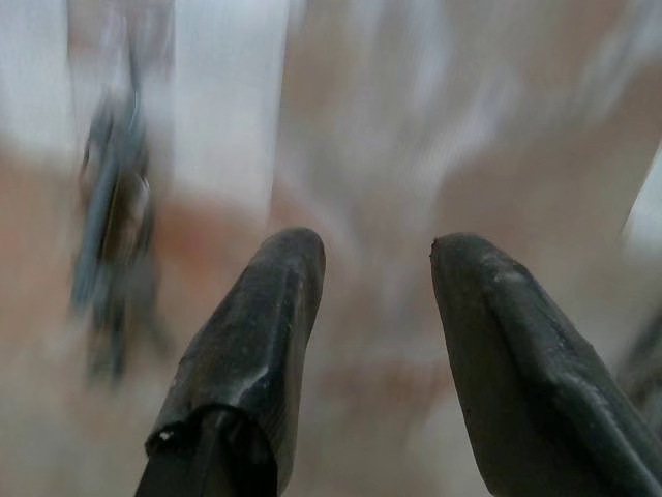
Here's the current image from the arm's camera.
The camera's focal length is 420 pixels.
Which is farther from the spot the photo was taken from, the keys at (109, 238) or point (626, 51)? keys at (109, 238)
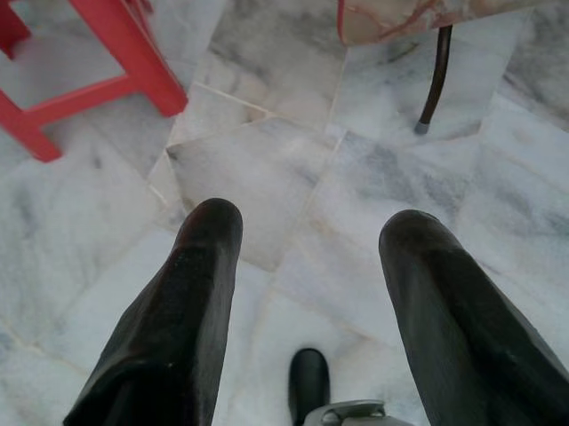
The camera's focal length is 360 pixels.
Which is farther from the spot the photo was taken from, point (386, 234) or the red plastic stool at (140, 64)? red plastic stool at (140, 64)
